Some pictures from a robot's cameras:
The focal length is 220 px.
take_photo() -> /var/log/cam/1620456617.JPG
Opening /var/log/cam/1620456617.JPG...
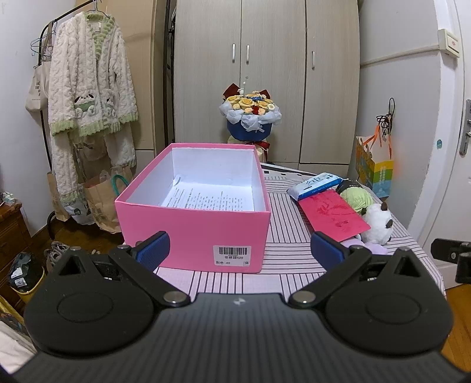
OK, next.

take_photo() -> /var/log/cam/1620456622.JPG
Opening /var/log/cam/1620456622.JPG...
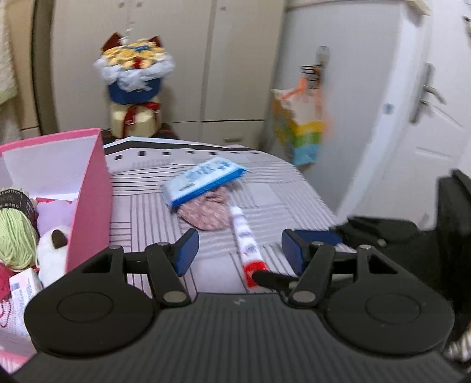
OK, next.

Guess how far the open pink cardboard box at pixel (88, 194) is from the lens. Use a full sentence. The camera is 18.4cm from the open pink cardboard box at pixel (88, 194).
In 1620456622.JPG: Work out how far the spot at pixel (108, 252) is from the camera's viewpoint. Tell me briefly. It's 8.5cm away.
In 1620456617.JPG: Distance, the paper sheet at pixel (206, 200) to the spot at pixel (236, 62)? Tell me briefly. roughly 85.4cm
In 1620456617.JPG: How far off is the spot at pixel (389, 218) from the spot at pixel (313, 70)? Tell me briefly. Roughly 98.7cm.
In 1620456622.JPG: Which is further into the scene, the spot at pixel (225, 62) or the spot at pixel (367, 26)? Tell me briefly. The spot at pixel (225, 62) sits farther back.
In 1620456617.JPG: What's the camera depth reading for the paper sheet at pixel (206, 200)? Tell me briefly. Looks like 48.9cm.
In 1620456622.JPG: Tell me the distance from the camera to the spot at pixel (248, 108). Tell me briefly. 108.8cm.
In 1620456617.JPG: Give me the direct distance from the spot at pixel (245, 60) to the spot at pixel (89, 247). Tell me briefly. Looks like 148.4cm.
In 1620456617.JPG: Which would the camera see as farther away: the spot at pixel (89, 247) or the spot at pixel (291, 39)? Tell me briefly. Farther: the spot at pixel (89, 247)
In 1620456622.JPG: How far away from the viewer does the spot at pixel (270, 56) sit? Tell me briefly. Depth: 95.2cm.
